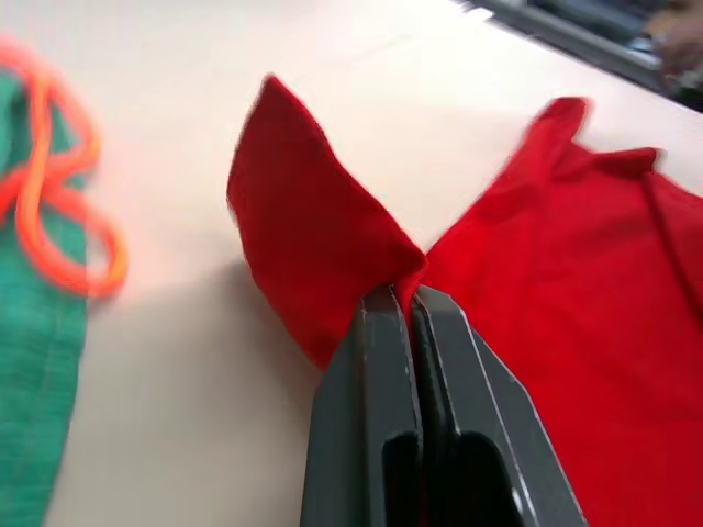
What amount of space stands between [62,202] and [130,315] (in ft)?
0.153

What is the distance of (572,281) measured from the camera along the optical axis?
20.0 centimetres

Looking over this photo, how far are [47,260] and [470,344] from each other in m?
0.122

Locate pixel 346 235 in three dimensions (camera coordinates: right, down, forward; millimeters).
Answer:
(-1, -6, 95)

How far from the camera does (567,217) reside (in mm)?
242

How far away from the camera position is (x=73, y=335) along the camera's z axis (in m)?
0.120

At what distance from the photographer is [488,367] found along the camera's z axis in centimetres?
6.5

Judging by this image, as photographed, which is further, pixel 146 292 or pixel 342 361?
pixel 146 292

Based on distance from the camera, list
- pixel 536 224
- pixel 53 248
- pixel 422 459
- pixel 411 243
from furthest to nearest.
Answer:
1. pixel 536 224
2. pixel 53 248
3. pixel 411 243
4. pixel 422 459

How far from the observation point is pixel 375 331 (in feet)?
0.228

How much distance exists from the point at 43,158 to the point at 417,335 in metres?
0.146

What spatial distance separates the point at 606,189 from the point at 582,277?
10.9 cm

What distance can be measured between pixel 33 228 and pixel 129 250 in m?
0.030

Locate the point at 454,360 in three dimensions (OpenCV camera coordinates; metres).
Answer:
(0.016, 0.015, 0.065)

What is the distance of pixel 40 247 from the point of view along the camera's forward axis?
125 millimetres

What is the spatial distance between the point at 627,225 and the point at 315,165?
23.3cm

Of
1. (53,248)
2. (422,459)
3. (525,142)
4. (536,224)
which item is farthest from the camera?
(525,142)

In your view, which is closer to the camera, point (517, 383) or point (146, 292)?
point (517, 383)

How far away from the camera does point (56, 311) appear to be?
0.120m

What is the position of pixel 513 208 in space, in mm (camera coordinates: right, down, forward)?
(88, -29, 233)

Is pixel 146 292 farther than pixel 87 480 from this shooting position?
Yes

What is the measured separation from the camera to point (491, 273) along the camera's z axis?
18.7cm

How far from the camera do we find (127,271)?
0.476ft
